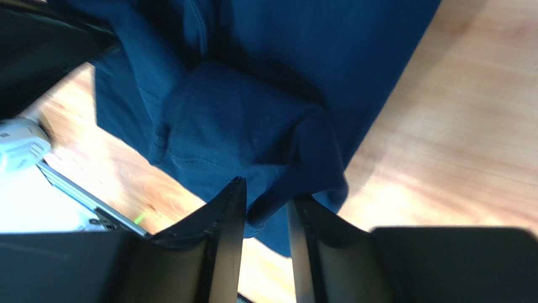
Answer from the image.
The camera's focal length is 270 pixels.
Prompt: What left-right shift would put the TCP in line with the navy t-shirt located at x=252, y=114 (inches)? Count right as positive.
Response: -0.2

Prompt: how far do I still have to push forward to be even with the navy t-shirt located at x=252, y=114
Report lengths in inches.
Response: 0.7

